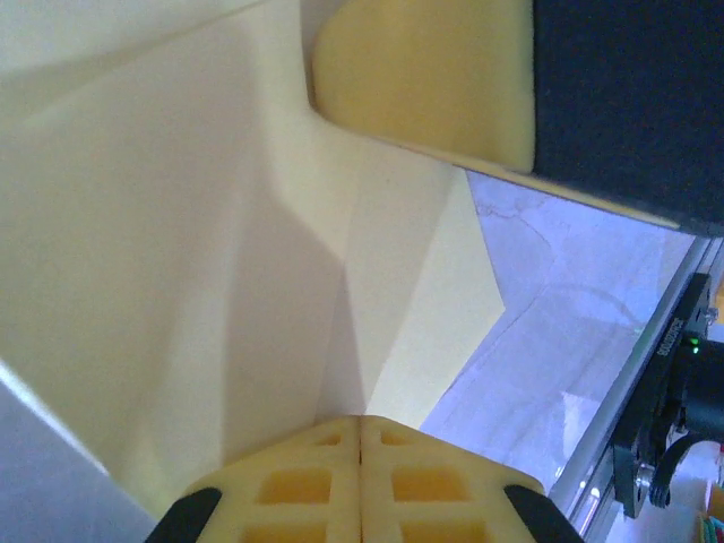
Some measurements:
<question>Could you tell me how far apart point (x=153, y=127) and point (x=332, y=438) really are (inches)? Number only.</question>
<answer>2.3</answer>
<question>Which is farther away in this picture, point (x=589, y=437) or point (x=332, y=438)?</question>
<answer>point (x=589, y=437)</answer>
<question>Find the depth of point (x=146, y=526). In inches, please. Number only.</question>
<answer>2.7</answer>
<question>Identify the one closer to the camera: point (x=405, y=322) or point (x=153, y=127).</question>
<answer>point (x=153, y=127)</answer>
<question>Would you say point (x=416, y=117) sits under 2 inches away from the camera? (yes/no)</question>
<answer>No</answer>
